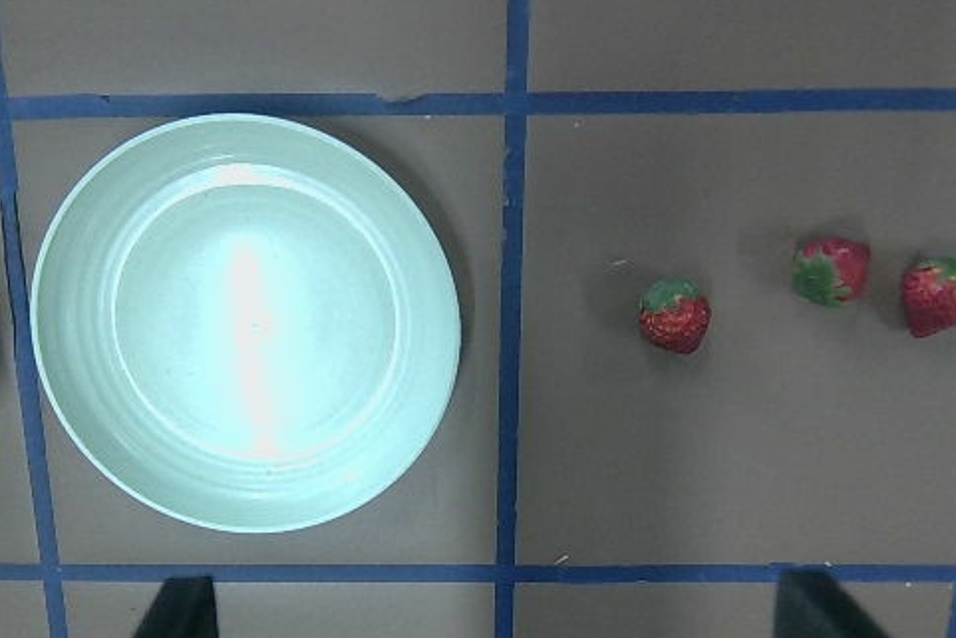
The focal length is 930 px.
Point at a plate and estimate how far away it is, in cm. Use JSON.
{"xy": [245, 309], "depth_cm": 44.5}
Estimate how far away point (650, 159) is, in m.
0.43
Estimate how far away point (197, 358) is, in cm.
45.1
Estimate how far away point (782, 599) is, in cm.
14.1
